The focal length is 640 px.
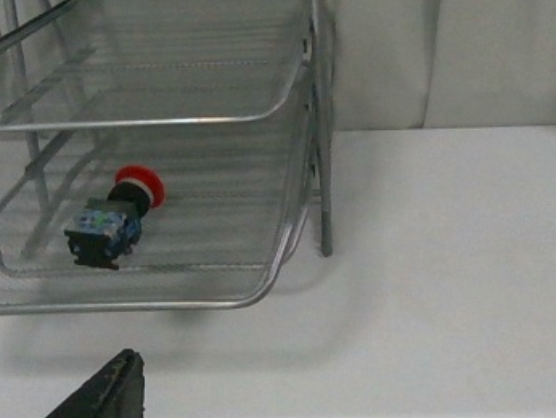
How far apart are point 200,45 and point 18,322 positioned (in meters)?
0.322

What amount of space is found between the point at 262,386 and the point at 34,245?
23.3 cm

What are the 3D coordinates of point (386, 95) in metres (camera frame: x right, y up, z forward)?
(0.132, 0.137, 0.768)

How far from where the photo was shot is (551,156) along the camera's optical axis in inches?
28.39

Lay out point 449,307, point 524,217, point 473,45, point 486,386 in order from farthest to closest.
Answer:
1. point 473,45
2. point 524,217
3. point 449,307
4. point 486,386

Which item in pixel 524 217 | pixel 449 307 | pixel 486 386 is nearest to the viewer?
pixel 486 386

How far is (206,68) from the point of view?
0.677m

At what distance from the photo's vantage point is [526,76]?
740 millimetres

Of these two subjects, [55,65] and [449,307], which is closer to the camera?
[449,307]

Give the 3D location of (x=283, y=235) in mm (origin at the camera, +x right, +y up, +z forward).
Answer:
(4, -18, 424)

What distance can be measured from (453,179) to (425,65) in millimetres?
150

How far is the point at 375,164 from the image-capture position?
719 millimetres

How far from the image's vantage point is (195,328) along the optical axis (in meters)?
0.507

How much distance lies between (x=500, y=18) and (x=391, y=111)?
16.7 centimetres

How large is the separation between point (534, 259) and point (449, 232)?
83mm

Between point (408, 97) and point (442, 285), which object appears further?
point (408, 97)

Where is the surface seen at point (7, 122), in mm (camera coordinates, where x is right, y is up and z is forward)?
(-208, 66, 509)

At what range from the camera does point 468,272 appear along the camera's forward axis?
0.545m

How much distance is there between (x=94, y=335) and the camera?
1.665ft

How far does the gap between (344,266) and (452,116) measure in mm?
315

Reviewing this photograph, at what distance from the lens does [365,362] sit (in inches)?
18.30

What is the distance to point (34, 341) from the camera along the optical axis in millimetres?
506
